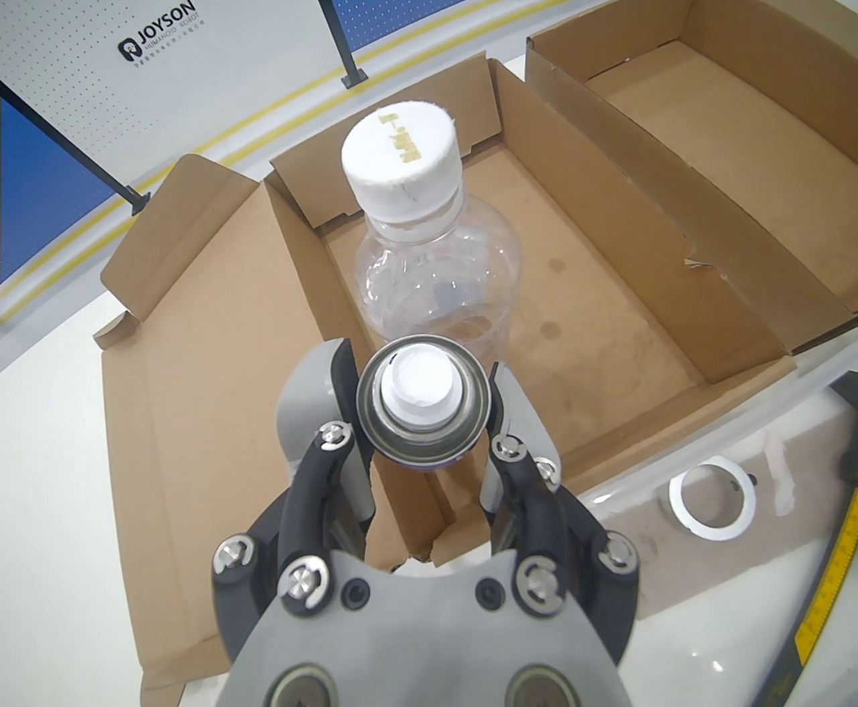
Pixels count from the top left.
Tell me if the white cap at 421,383 would slide into a 16 millimeters opening without touching the sides.
A: Yes B: No
B
Determine whether the white cap at 421,383 or the brown cardboard box at 740,96 is closer to the camera.
A: the brown cardboard box B: the white cap
B
